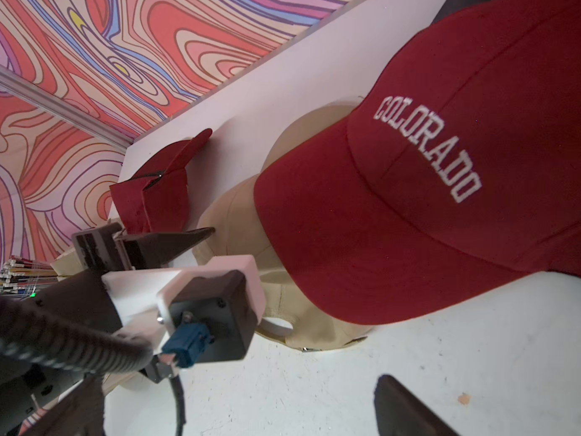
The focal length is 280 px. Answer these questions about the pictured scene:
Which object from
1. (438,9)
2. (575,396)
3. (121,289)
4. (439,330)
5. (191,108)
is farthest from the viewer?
(191,108)

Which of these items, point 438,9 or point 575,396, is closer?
point 575,396

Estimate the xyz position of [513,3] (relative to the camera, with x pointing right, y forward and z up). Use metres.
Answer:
(0.111, 0.171, 0.101)

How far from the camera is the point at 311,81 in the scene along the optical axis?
391 mm

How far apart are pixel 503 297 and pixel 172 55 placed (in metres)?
0.585

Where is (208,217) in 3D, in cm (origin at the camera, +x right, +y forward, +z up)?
(-8.1, 26.4, 0.1)

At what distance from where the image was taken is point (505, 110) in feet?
0.536

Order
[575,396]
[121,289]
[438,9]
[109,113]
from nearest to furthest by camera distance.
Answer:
[121,289]
[575,396]
[438,9]
[109,113]

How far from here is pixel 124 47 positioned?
50.8 cm

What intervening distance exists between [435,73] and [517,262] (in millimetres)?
119

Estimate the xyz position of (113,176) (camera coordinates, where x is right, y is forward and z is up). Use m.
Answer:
(-0.533, 0.773, 0.119)

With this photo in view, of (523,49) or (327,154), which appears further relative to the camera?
(327,154)

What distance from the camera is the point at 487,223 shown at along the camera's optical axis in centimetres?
18.5

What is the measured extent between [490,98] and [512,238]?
77 mm

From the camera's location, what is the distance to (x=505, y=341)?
204mm

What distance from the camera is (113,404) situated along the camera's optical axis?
1.436ft

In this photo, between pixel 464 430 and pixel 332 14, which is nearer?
pixel 464 430

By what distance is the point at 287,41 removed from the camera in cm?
47.9

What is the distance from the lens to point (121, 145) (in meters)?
0.783

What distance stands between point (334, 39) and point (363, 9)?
0.041 meters

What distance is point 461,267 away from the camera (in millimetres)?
203

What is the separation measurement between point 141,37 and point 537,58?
56.2 cm

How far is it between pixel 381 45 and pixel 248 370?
0.366m
